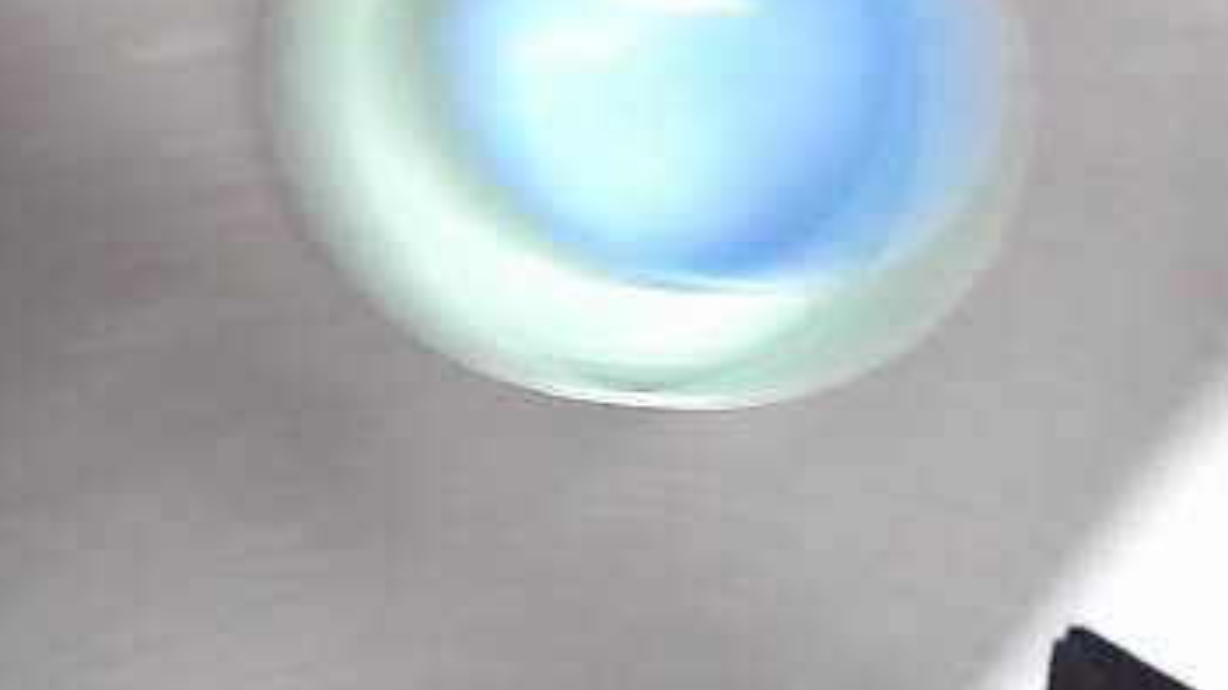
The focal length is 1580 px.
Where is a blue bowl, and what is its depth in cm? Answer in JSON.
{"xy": [690, 61], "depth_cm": 48.7}
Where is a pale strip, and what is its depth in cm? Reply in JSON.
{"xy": [1212, 649], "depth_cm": 46.4}
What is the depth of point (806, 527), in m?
0.456
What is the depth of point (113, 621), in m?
0.418
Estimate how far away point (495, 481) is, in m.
0.445
